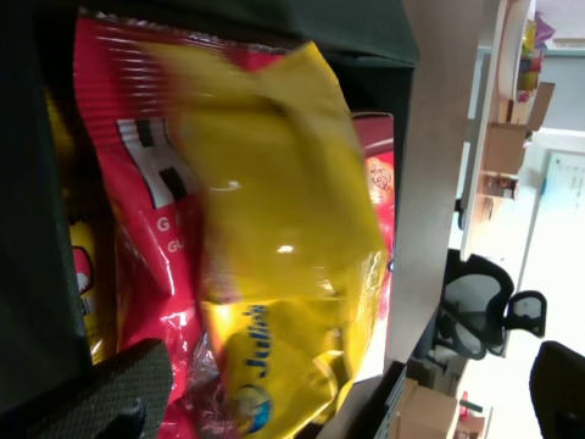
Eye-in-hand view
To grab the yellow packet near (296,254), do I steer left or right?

left

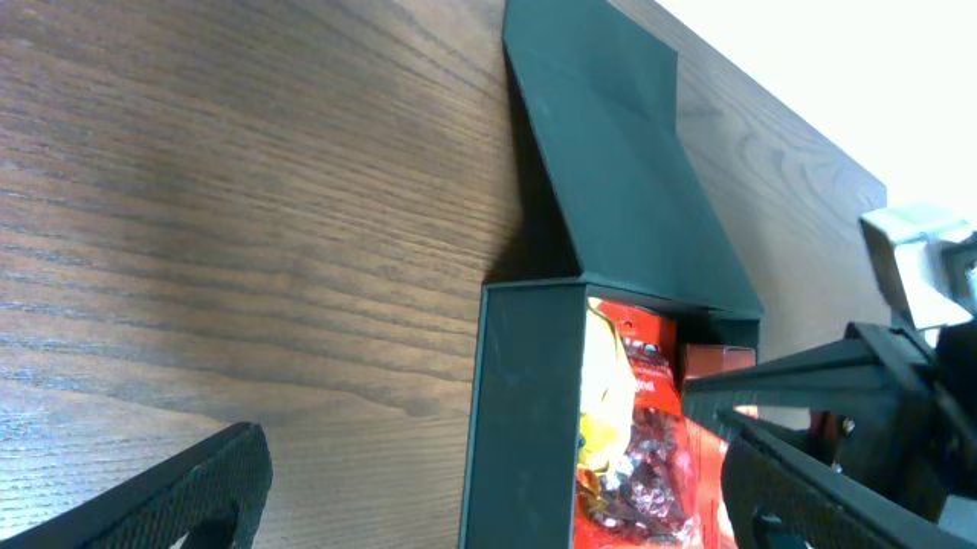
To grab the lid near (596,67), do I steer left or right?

right

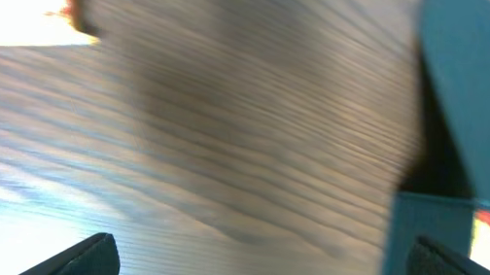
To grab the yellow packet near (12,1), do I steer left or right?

left

